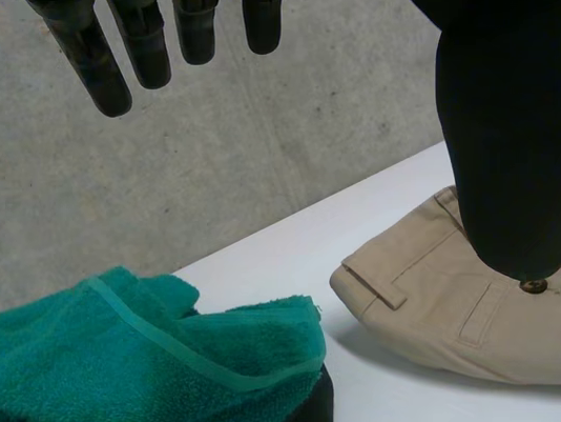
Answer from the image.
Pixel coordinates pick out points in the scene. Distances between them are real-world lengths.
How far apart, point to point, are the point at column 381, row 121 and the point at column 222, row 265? 15.6 inches
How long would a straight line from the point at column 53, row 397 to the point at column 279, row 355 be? 5.3 inches
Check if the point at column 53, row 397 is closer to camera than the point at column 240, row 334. yes
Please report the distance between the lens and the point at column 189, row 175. 26.5 inches
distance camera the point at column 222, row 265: 25.4 inches
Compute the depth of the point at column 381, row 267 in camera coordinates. 13.0 inches
